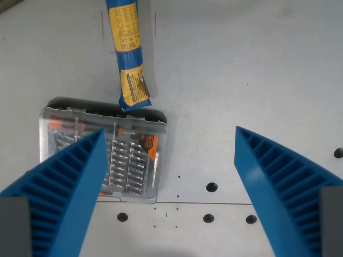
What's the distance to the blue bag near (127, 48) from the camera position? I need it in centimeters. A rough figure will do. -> 38
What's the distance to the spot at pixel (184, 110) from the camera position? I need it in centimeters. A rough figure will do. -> 45
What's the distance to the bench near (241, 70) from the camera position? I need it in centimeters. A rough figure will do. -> 43
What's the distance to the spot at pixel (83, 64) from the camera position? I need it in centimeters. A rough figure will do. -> 43
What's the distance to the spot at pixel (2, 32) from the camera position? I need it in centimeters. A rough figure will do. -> 41
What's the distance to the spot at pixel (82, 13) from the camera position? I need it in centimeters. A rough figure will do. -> 40
